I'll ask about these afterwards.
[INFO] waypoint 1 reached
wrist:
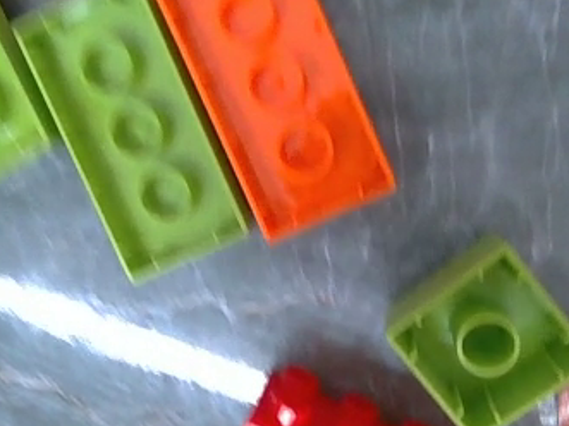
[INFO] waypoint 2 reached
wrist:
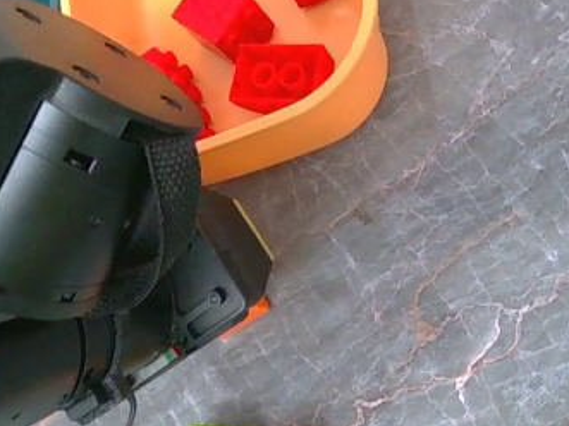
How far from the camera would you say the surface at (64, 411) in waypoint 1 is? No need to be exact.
180mm
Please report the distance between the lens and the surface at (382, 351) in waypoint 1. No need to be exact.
166mm
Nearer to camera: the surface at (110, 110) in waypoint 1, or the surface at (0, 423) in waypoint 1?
The surface at (110, 110) in waypoint 1
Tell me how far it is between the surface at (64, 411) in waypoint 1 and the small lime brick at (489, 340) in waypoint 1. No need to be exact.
114mm
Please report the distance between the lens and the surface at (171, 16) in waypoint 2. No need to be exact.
375mm
